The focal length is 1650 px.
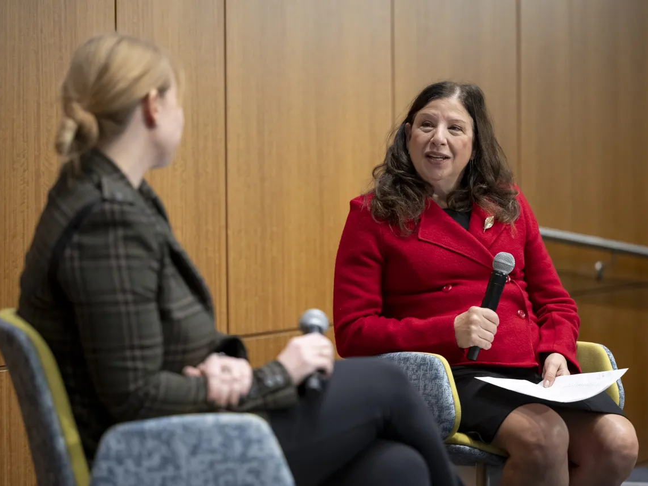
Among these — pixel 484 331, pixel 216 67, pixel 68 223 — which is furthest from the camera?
pixel 216 67

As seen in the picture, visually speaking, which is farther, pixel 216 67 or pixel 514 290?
pixel 216 67

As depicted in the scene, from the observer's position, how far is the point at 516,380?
163 inches

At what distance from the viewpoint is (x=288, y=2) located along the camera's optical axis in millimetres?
6032

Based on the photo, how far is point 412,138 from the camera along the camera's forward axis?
479cm

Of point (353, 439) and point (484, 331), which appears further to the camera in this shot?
point (484, 331)

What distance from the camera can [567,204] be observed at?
8.44 metres

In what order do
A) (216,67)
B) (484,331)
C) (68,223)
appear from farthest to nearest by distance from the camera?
1. (216,67)
2. (484,331)
3. (68,223)

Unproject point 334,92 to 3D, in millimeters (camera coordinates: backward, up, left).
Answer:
(-6387, 582, -42)

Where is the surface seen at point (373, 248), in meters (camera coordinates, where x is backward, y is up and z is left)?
(-4.53, -0.02, -0.13)

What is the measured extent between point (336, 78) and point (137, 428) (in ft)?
13.2

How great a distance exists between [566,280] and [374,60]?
7.69 feet

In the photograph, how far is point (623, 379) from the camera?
9.08 m

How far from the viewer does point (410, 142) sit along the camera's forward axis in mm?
4834

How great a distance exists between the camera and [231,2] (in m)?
5.68

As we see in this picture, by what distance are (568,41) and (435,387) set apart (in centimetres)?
467

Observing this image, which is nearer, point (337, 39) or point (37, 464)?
point (37, 464)

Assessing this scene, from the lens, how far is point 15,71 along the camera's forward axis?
15.3ft

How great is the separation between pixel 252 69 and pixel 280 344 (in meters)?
1.04

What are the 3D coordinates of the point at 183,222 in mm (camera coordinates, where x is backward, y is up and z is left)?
(-5511, 68, 467)

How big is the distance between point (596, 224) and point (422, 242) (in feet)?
14.3

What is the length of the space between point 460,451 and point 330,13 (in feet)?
8.45

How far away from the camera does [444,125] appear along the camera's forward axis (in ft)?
15.5
